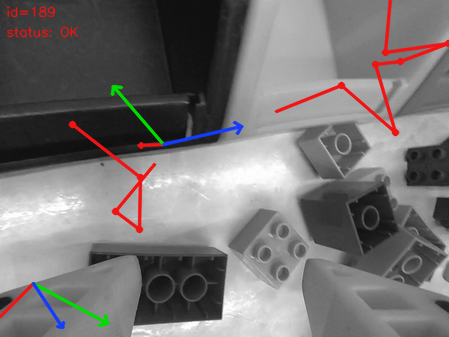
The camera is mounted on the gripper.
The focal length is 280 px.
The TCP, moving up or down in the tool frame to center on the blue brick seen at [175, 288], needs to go 3.8 centimetres down.
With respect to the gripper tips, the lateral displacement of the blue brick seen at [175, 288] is 2.3 centimetres left.
